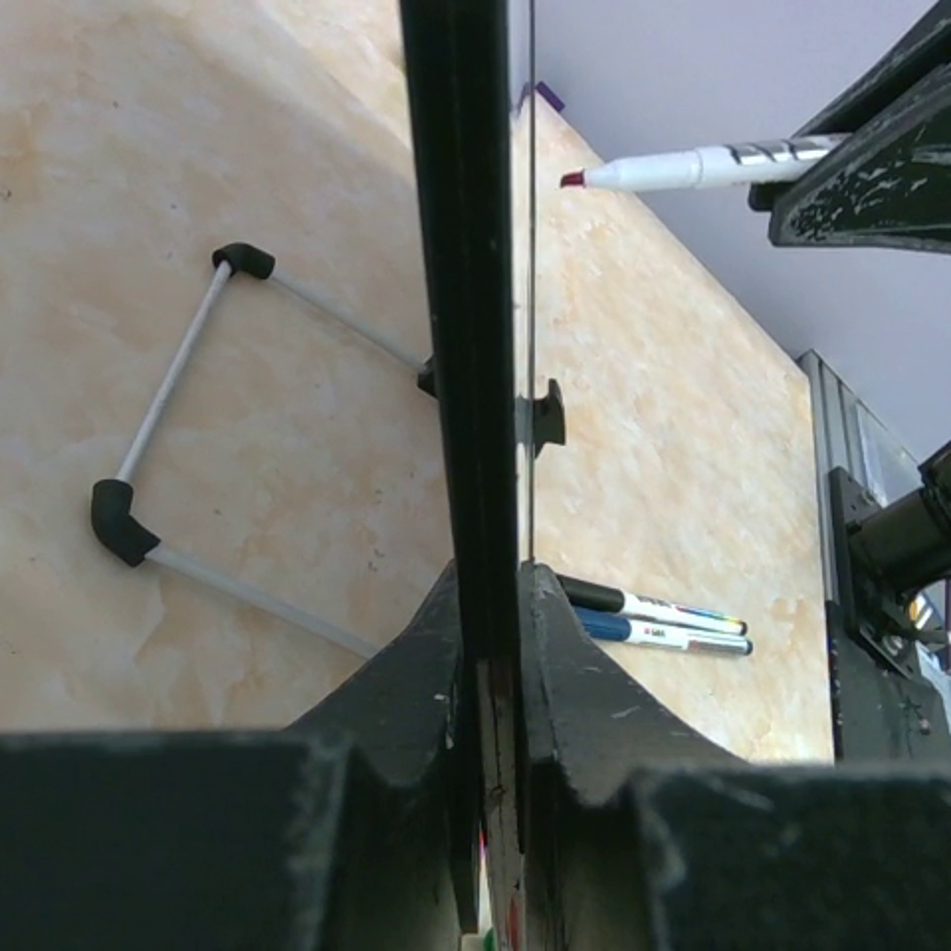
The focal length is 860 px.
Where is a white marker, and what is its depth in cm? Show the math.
Position in the image: (747, 163)
Edges: (561, 182), (825, 156)
Span in the image = sqrt((825 - 561)^2 + (182 - 156)^2) = 265 px
Actual span: about 6.9 cm
Distance from the camera = focal length * actual span / span in the image = 860 * 6.9 / 265 = 22.4 cm
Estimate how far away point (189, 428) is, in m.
0.272
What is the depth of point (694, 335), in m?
0.661
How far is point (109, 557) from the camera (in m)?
0.230
